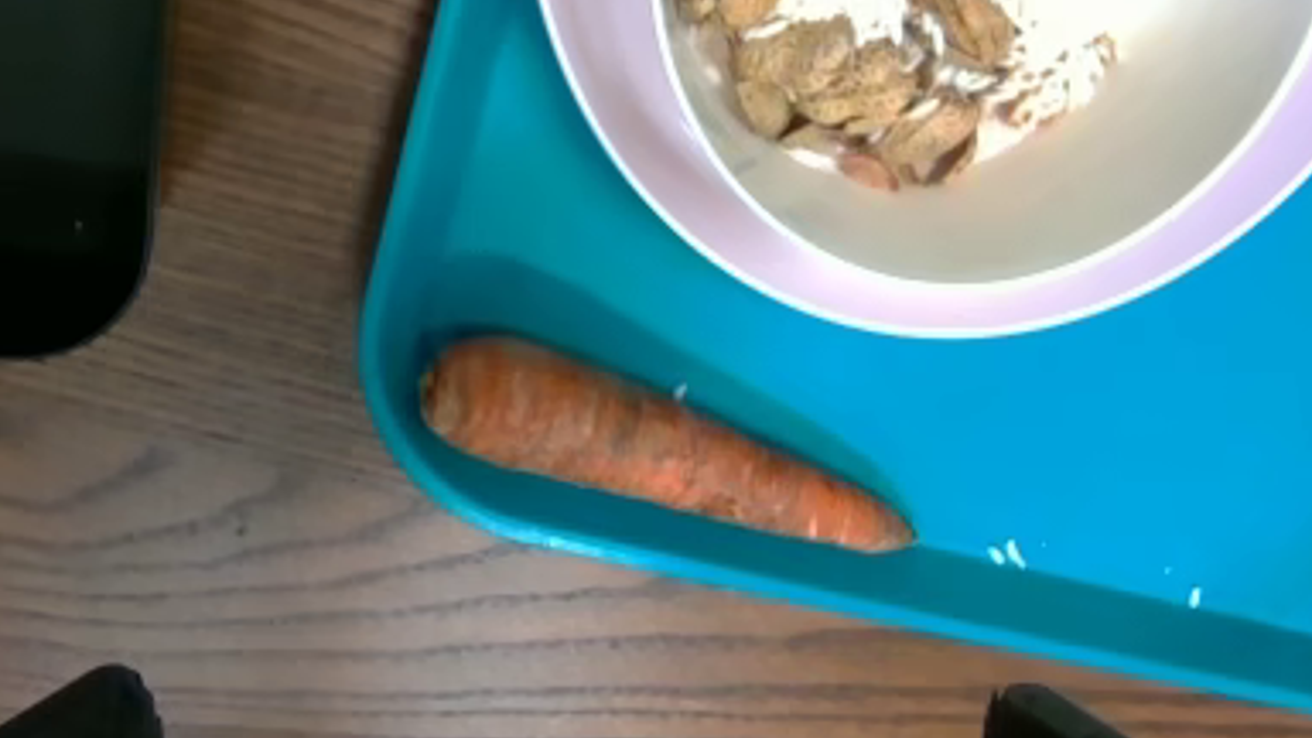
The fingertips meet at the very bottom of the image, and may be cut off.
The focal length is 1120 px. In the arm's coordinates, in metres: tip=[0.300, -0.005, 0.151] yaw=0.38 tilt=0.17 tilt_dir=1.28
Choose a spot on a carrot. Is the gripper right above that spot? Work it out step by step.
Carrot: pixel (527, 411)
Going straight down, the gripper lands at: (493, 262)
Offset right in the picture ≈ 0.006 m
Offset up in the picture ≈ -0.025 m
Picture right, in the arm's axes = (cos(yaw), sin(yaw)) = (cos(0.38), sin(0.38)) = (0.929, 0.371)
Picture up, in the arm's axes = (-sin(yaw), cos(yaw)) = (-0.371, 0.929)
Move = offset right × picture right + offset up × picture up = 0.006 × (0.929, 0.371) + (-0.025) × (-0.371, 0.929) = (0.015, -0.021) m
New position = tip + move = (0.300, -0.005) + (0.015, -0.021) = (0.315, -0.026) m
Distance to move = √(0.015² + (-0.021)²) = 0.026 m
Lined up (within 0.02 m)? 0.026 ≥ 0.02, so no
